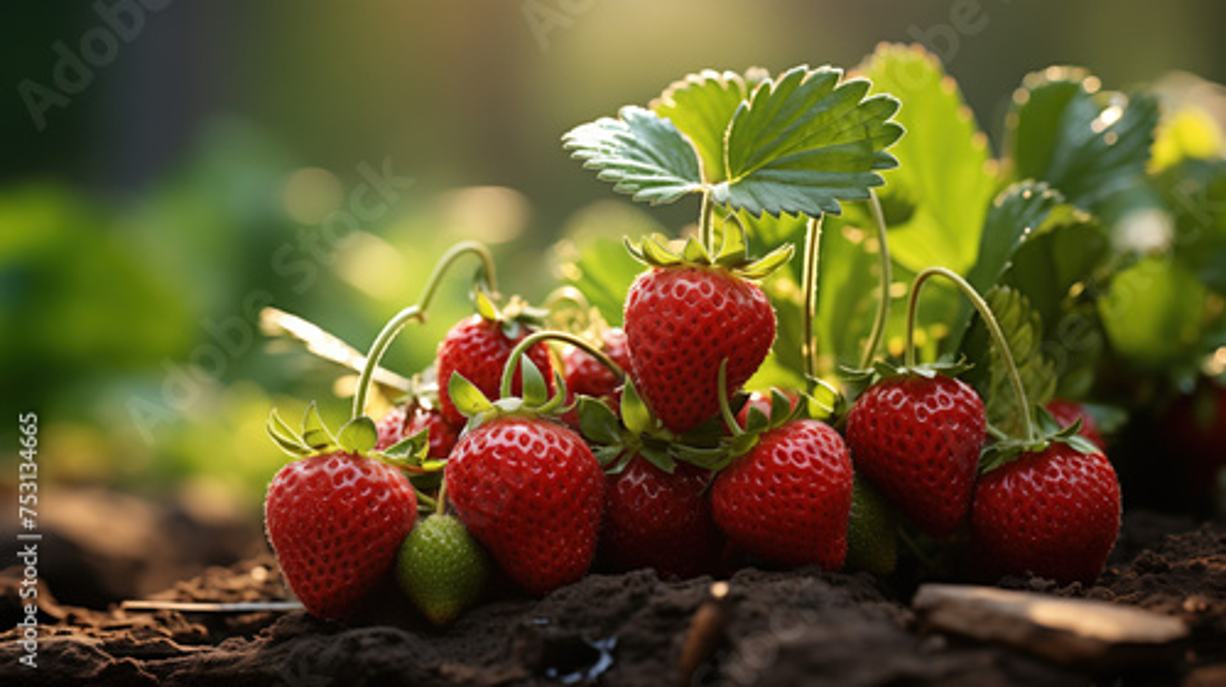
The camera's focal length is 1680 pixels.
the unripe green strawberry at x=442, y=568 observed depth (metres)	0.341
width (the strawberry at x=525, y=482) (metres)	0.030
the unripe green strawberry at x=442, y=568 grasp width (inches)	0.8
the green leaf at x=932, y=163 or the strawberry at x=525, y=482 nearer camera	strawberry
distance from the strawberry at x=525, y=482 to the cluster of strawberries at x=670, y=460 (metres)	0.035
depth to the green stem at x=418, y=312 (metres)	0.387
